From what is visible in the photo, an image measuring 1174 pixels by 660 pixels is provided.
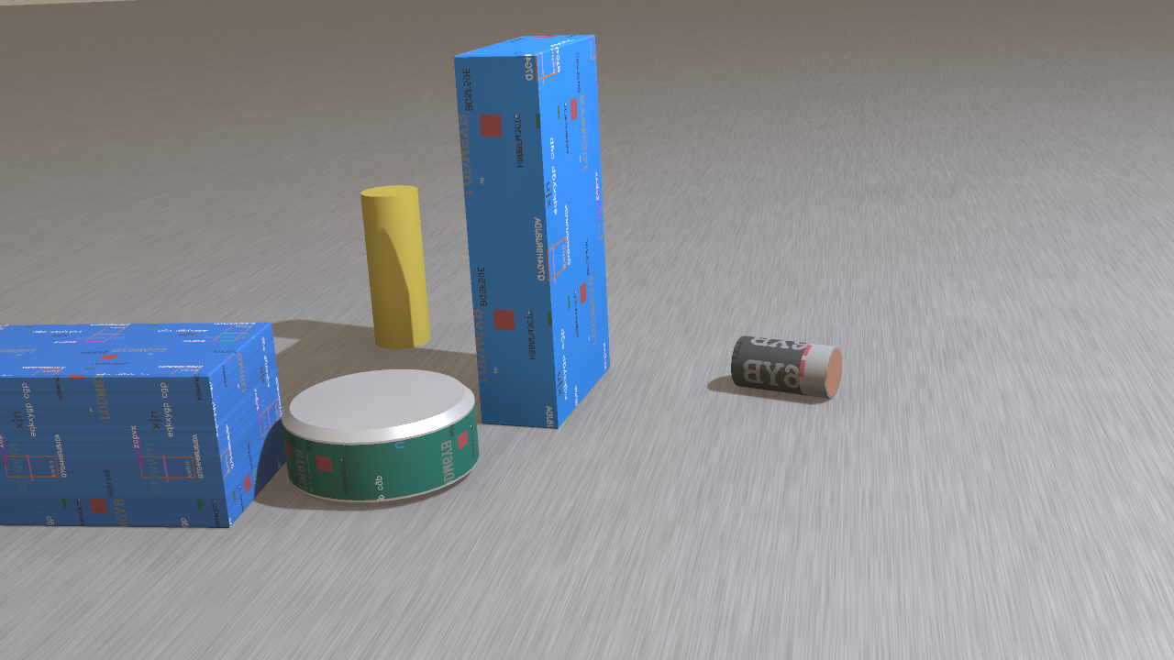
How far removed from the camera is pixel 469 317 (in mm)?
822

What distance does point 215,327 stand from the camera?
23.19 inches

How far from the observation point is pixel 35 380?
0.536 m

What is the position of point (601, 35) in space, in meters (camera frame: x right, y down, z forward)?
(0.029, -0.610, 2.744)

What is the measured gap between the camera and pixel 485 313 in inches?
24.69

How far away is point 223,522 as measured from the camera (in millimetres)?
545

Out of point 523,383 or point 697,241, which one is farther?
point 697,241

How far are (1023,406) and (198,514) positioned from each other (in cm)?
38.1

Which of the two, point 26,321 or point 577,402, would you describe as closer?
point 577,402

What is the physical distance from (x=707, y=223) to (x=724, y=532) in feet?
1.789

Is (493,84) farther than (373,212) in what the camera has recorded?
No

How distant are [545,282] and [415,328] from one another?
175 millimetres

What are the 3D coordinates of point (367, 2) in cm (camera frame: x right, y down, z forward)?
(-73.3, -109.3, 442.1)

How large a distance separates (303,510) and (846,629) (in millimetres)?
238

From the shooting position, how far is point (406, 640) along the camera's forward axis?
0.454 metres

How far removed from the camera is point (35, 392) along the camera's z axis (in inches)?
21.18

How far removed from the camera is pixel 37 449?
54.6 centimetres
